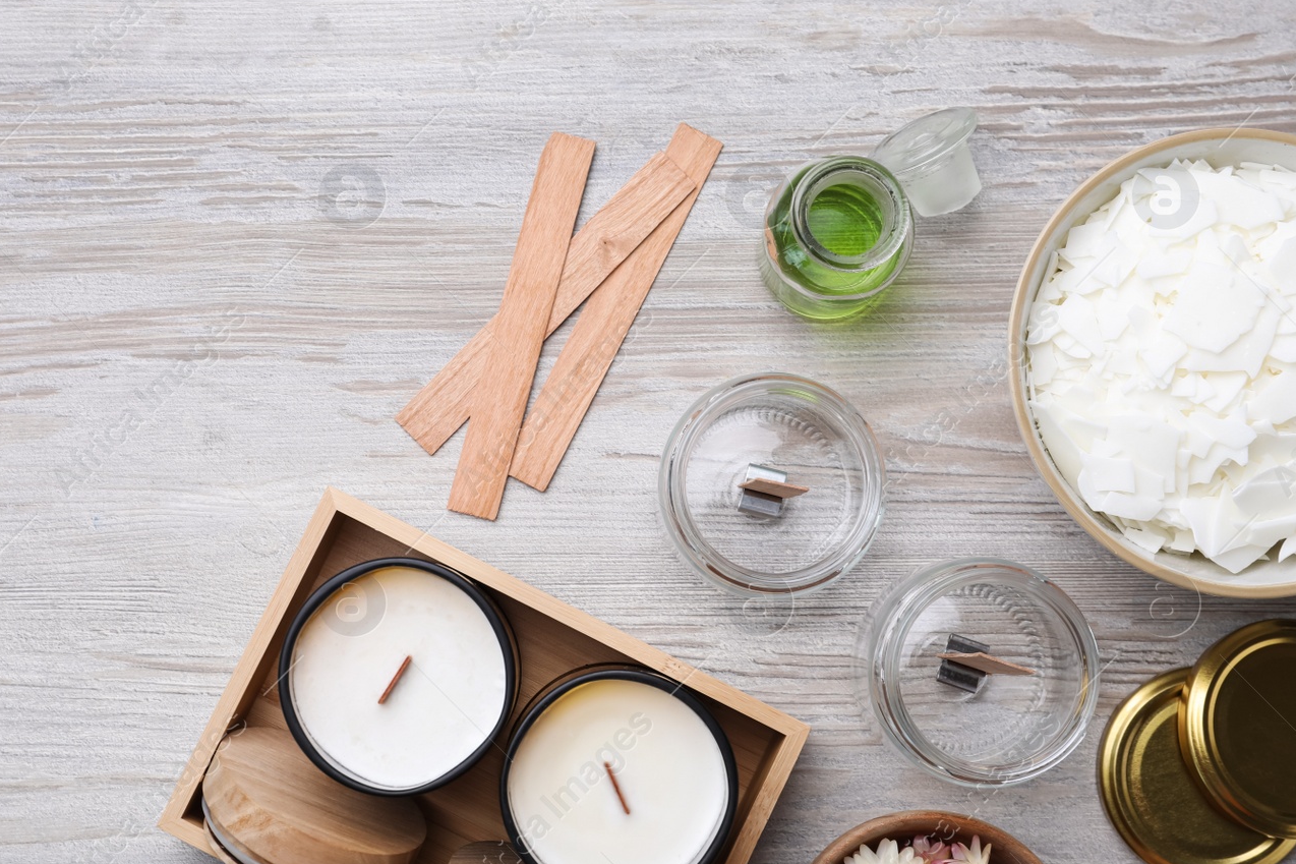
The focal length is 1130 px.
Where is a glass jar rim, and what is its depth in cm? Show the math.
Position in the image: (890, 667)
Opposite edges: (870, 614), (1085, 731)
Size in pixels = √((1085 − 870)² + (731 − 614)²) = 245 px
Actual size ≈ 8.1 cm
Distance = focal length × actual size ÷ size in pixels = 1130 × 8.1 ÷ 245 = 37.4 cm
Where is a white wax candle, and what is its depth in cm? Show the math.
Position in the image: (418, 696)
Opposite edges: (361, 781), (434, 574)
Size in pixels = √((434 − 361)² + (781 − 574)²) = 219 px
Actual size ≈ 6.7 cm
Distance = focal length × actual size ÷ size in pixels = 1130 × 6.7 ÷ 219 = 34.6 cm
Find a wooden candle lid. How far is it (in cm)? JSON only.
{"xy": [304, 825], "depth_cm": 33.1}
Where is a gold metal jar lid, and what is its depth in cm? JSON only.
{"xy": [1172, 796], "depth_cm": 38.0}
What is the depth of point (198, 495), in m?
0.40
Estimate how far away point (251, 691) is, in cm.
36.2
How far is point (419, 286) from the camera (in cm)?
39.7
